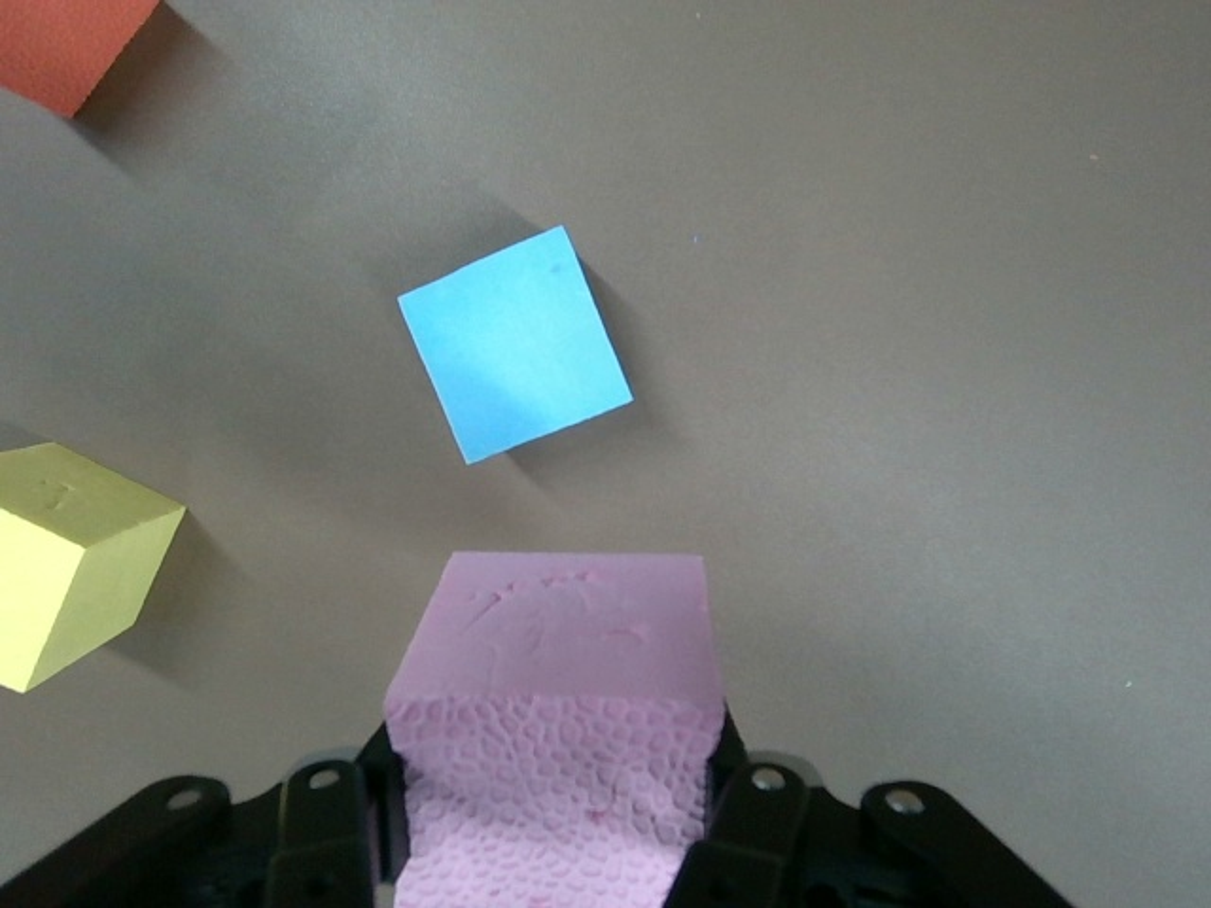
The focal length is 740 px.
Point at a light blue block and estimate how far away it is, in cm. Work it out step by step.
Pixel: (511, 339)
Opposite edges: (480, 261), (548, 432)
Size in pixels = √((548 - 480)² + (432 - 261)²) = 184 px
Real size ≈ 6.0 cm
Depth = focal length × real size / size in pixels = 740 × 6.0 / 184 = 24.1 cm
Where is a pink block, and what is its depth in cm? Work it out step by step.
Pixel: (557, 691)
Opposite edges: (390, 730), (719, 730)
Size in pixels = 719 - 390 = 329 px
Real size ≈ 5.7 cm
Depth = focal length × real size / size in pixels = 740 × 5.7 / 329 = 12.8 cm
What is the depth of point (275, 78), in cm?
27.9
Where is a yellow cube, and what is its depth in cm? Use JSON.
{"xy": [86, 534], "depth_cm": 25.4}
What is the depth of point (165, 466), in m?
0.304
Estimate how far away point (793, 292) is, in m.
0.294
